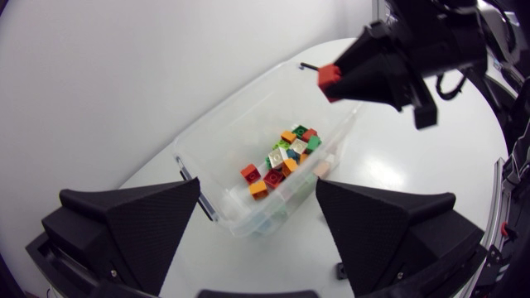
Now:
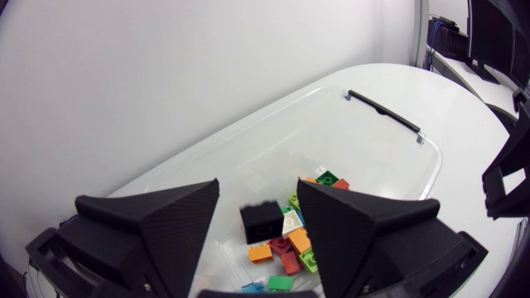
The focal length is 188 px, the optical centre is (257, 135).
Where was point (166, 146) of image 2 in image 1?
[169, 131]
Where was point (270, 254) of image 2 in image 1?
[265, 188]
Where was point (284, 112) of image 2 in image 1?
[259, 84]
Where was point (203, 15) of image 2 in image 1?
[188, 20]
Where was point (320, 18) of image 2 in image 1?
[284, 8]
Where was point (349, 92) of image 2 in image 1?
[301, 64]
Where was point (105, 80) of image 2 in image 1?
[114, 82]
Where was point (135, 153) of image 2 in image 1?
[143, 141]
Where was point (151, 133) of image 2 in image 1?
[156, 121]
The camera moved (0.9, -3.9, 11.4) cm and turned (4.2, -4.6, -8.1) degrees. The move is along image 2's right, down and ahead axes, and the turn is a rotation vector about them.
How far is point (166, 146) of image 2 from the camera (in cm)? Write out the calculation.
In image 1: (169, 131)
Lens distortion: too large to triangulate
Depth: about 46.1 cm
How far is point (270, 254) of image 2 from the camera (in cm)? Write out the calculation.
In image 1: (265, 188)
Lens distortion: too large to triangulate
Depth: about 22.4 cm
